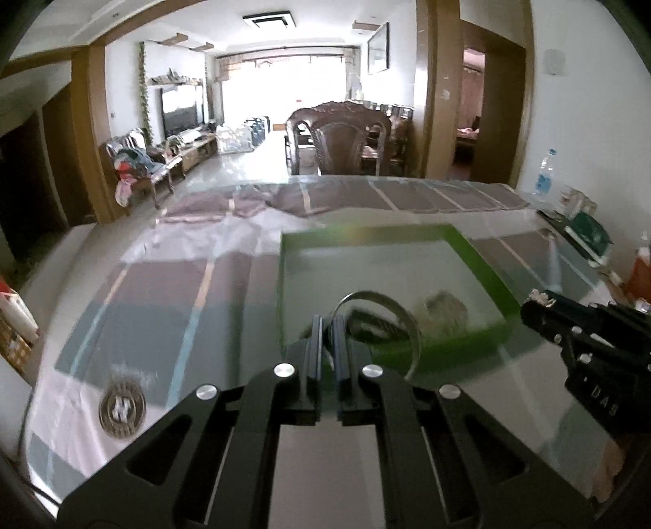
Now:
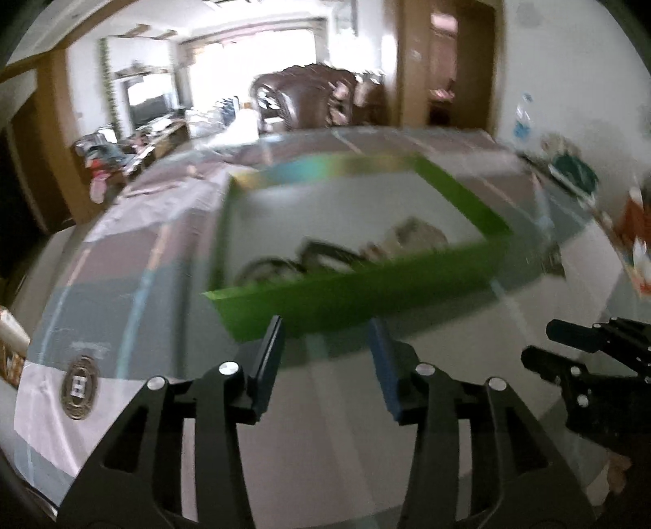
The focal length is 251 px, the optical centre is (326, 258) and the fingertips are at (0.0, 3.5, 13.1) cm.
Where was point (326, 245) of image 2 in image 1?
[367, 314]
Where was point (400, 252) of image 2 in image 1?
[429, 323]
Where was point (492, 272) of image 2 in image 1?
[501, 340]
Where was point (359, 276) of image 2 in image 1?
[396, 345]
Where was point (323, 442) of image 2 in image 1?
[355, 469]
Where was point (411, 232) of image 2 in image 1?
[439, 302]
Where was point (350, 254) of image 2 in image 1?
[389, 323]
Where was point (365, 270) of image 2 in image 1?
[400, 340]
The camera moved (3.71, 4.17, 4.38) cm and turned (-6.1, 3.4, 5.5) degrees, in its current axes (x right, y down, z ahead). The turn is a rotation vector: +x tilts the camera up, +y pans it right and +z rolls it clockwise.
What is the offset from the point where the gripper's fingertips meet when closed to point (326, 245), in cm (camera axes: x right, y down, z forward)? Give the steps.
Same point in image 1: (367, 314)
Lens distortion: small
Corrected for the turn = (367, 314) rotated by (6.1, -3.4, -5.5) degrees = (355, 283)
Shift in y = 283 - 245 = 38 px
Pixels from centre = 283 - 258 = 25 px
Depth = (focal length * move down - pixels from centre * move ahead) / shift = (251 * 4.17 - 25 * 4.38) / 38 = (1046.67 - 109.5) / 38 = 937.17 / 38 = 24.7 cm
Right of the camera = (x - centre x) * depth / focal length = (326 - 326) * 24.7 / 251 = 0.0 cm
Down from the camera = (y - centre y) * depth / focal length = (245 - 258) * 24.7 / 251 = -1.3 cm
Offset = (right, down, depth) - fingertips = (0.0, -1.3, 24.7) - (0.0, 3.5, 13.1) = (0.0, -4.8, 11.6) cm
Between the fingers? no
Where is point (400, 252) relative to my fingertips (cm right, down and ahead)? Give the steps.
Same point in image 1: (429, 323)
Lens distortion: too large to triangulate
Depth by eye ≈ 25.4 cm
Right of the camera ≈ 7.8 cm
Down from the camera ≈ -0.6 cm
Offset = (right, down, depth) - fingertips = (7.8, -0.6, 25.4) - (0.0, 3.5, 13.1) = (7.8, -4.1, 12.3) cm
Between the fingers? no
